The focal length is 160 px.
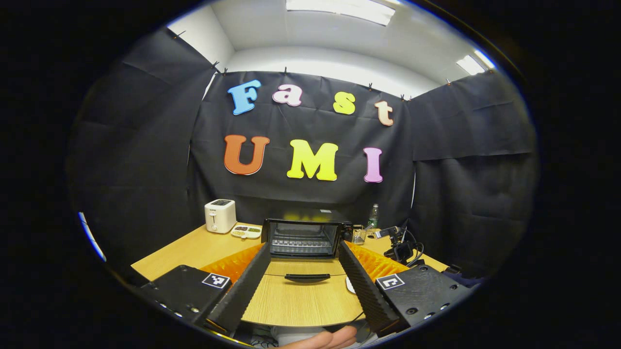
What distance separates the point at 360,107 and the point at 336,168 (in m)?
0.619

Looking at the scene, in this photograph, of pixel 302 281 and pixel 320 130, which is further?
pixel 320 130

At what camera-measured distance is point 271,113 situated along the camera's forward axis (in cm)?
98.3

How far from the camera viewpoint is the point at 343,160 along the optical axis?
1040mm

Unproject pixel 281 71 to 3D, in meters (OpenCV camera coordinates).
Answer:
(-0.233, -1.045, 1.013)

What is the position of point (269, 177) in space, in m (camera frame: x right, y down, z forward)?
(-0.250, -0.004, 0.962)

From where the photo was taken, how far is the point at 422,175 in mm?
991

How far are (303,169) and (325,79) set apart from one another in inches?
35.39

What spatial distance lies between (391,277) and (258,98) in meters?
1.243

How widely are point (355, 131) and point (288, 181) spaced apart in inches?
25.22

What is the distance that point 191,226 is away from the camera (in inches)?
31.78

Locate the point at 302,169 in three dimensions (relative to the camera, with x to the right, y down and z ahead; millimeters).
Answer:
(-38, -65, 999)

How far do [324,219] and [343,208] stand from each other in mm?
534

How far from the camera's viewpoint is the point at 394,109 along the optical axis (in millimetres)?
1126

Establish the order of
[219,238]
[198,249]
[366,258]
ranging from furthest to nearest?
[219,238]
[198,249]
[366,258]

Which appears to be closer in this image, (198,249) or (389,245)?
(198,249)

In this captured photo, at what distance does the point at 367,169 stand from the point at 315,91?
785 millimetres

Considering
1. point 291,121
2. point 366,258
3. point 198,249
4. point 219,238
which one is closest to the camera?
point 366,258

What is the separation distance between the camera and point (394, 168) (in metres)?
1.089

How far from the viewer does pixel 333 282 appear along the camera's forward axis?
37.3 cm

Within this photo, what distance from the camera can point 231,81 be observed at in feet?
2.998

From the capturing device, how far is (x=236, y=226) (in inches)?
28.35

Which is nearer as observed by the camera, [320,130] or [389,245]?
[389,245]
